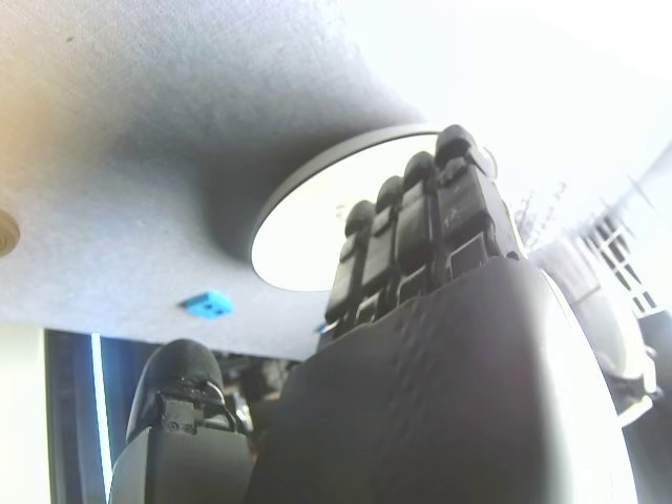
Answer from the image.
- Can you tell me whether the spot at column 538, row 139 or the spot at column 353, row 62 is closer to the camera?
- the spot at column 353, row 62
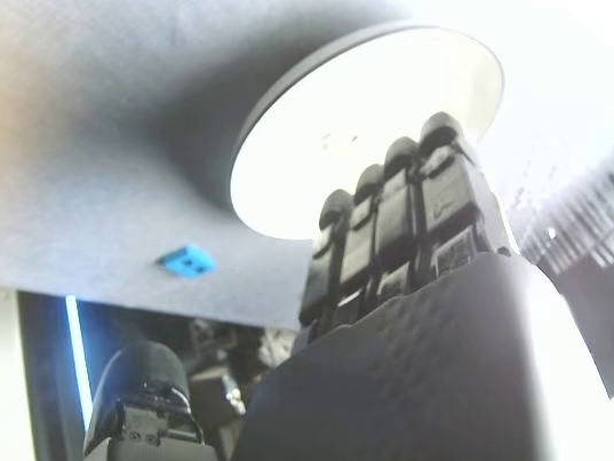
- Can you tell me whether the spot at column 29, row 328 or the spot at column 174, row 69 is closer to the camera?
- the spot at column 174, row 69
